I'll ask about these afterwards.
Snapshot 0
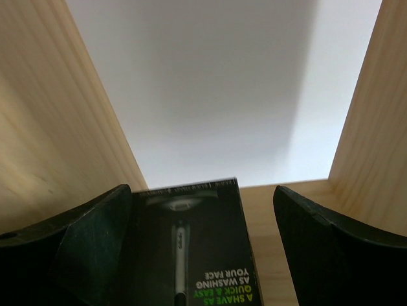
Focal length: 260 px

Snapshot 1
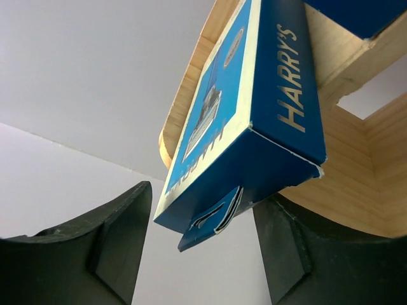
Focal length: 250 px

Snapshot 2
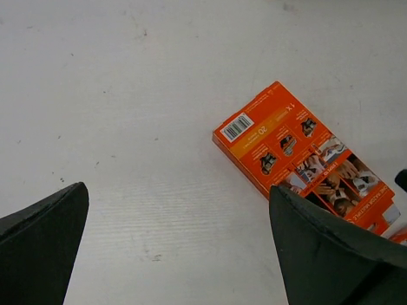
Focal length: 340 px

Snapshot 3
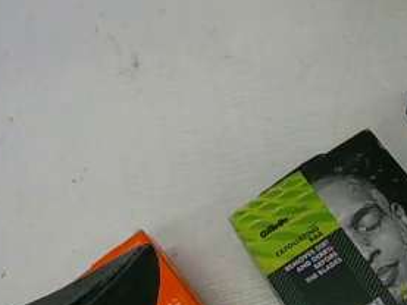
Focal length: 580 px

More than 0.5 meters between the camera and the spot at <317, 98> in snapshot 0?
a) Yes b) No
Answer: b
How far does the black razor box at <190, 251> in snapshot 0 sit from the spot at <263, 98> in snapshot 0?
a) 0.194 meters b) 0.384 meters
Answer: a
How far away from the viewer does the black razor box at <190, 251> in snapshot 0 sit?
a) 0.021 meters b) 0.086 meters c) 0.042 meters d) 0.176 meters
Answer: d
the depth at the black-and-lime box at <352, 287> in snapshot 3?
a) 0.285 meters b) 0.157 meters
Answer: a
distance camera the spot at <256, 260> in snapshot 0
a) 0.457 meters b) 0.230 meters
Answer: b
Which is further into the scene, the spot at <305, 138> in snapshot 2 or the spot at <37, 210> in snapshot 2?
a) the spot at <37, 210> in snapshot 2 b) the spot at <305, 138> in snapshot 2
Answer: b
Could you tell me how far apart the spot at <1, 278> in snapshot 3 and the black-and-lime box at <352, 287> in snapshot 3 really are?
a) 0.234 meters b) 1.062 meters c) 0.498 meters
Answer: a
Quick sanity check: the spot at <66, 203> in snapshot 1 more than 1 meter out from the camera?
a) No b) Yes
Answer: a
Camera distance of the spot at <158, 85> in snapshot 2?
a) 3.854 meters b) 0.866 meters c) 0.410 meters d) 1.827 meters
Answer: c
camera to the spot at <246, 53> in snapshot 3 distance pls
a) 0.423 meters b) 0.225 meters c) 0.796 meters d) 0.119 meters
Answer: a
